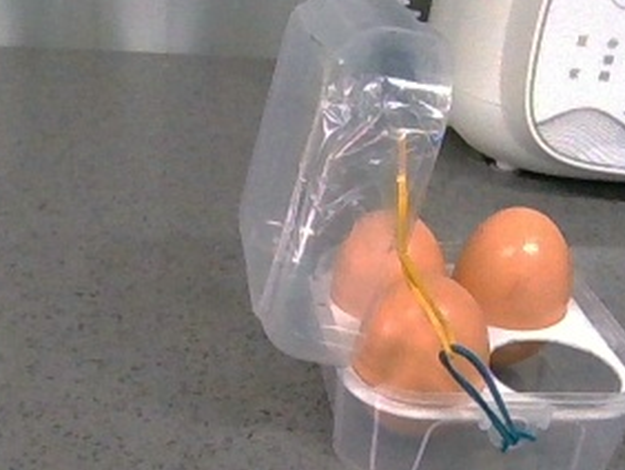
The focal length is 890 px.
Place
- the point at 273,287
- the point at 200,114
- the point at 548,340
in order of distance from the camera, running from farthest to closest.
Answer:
the point at 200,114 > the point at 548,340 > the point at 273,287

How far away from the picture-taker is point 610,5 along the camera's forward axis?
0.46 meters

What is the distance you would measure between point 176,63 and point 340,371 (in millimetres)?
522

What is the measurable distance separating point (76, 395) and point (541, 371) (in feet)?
0.51

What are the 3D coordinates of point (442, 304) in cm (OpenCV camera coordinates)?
(3.7, 2.1, 26.2)

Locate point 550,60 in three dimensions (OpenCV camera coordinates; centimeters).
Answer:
(11.8, -8.6, 47.2)

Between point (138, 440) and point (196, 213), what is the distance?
0.625 feet

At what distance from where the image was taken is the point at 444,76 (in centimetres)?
22.2

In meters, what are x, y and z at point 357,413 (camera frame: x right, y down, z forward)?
(0.014, 0.054, 0.268)

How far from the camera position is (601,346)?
0.29 m

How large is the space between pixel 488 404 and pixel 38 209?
0.898 ft

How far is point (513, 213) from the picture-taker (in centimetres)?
32.4

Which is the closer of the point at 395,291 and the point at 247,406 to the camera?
the point at 395,291

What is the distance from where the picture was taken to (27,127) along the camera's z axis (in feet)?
1.84

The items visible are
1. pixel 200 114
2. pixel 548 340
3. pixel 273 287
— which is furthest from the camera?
pixel 200 114

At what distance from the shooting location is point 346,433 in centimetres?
27.5

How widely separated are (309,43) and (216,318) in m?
0.15

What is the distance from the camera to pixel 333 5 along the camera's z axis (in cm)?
24.6

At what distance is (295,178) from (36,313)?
0.16 m

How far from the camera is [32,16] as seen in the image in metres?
0.71

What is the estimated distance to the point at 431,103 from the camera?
22.1cm

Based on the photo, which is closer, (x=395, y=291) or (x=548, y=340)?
(x=395, y=291)

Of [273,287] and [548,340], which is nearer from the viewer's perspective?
[273,287]
